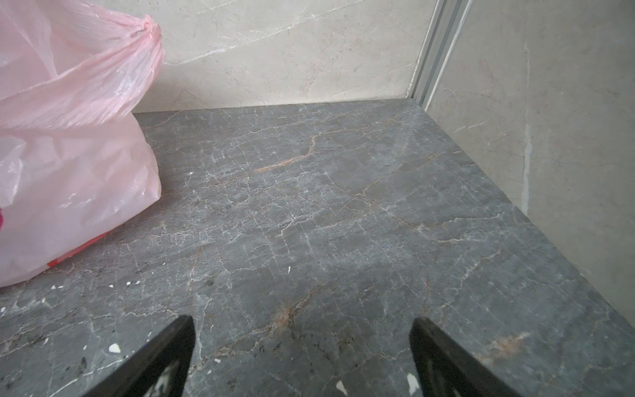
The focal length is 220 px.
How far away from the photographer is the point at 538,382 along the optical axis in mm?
149

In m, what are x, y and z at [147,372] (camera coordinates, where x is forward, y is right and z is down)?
(0.061, -0.043, 0.045)

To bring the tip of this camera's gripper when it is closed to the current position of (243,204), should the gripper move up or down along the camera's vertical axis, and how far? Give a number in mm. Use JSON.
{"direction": "up", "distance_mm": 44}

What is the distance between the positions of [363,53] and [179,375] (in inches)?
18.30

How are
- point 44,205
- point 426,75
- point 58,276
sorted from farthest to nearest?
point 426,75 > point 58,276 > point 44,205

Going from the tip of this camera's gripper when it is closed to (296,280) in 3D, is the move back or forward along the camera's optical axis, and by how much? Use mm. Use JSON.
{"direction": "forward", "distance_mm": 99}

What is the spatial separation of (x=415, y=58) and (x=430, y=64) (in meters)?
0.029

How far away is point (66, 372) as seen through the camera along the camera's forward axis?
15.1 centimetres

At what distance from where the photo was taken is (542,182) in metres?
0.270

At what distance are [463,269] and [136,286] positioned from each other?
28.7 cm

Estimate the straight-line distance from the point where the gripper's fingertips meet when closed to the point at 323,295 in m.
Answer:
0.096

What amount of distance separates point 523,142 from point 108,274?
0.484 m

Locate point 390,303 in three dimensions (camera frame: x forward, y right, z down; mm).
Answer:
(181, 70, 80)

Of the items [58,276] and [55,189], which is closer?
[55,189]

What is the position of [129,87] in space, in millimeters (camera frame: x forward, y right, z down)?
(167, -131, -78)

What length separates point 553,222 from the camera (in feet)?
0.860

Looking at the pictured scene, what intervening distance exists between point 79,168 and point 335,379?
0.755 ft

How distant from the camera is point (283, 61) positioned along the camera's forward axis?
0.387 meters

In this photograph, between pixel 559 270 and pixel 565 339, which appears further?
pixel 559 270

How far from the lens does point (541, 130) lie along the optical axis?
26.8 cm

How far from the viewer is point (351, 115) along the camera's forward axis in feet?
1.238

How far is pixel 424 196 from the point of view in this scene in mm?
255

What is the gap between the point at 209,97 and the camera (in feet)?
1.339

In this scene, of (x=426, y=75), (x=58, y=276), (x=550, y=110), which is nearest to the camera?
(x=58, y=276)

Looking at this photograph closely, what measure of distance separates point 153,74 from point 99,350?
19.7 centimetres

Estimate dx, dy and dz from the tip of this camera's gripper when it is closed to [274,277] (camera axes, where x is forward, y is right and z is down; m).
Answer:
(0.100, -0.025, 0.014)

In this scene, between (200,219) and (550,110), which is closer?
(200,219)
